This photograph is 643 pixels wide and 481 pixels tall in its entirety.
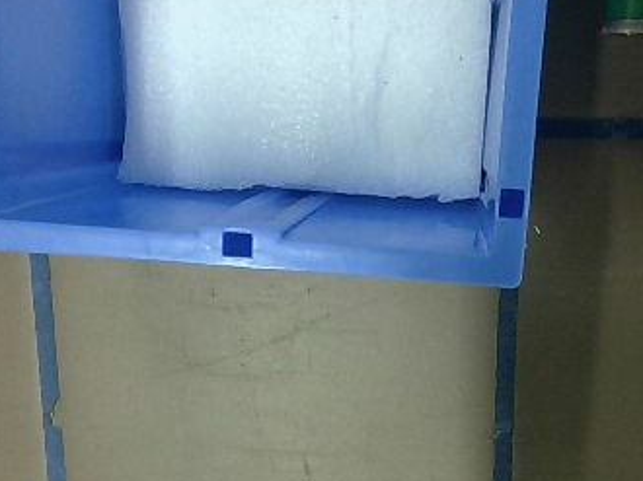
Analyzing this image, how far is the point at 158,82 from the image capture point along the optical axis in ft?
1.411

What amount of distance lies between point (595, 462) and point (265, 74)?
10.20 inches

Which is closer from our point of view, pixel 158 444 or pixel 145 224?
pixel 145 224

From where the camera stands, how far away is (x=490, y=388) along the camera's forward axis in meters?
0.463

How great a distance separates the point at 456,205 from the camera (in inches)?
16.60

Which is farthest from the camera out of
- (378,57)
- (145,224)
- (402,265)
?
(378,57)

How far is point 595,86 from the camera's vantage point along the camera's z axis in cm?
43.6

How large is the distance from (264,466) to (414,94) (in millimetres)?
214

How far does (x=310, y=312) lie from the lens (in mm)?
471

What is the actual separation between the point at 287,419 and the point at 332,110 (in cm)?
16.7

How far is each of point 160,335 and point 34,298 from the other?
0.068 meters

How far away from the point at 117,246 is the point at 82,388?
18.6 centimetres

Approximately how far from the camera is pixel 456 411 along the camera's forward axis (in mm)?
467

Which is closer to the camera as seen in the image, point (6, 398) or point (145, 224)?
point (145, 224)

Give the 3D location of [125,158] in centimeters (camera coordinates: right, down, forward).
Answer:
(-8.9, -3.7, 43.6)

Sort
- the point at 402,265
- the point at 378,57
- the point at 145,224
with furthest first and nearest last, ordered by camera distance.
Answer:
the point at 378,57 → the point at 145,224 → the point at 402,265

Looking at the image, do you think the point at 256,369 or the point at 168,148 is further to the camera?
the point at 256,369

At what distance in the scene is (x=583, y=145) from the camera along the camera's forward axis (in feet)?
1.444

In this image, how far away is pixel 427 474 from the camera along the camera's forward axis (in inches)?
18.68

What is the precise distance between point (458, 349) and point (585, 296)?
0.232 feet

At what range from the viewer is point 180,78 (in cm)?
42.9

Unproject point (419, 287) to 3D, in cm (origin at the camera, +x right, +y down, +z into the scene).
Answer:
(5.0, 2.4, 46.1)

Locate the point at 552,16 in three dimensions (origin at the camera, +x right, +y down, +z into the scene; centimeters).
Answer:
(11.1, -10.7, 43.4)
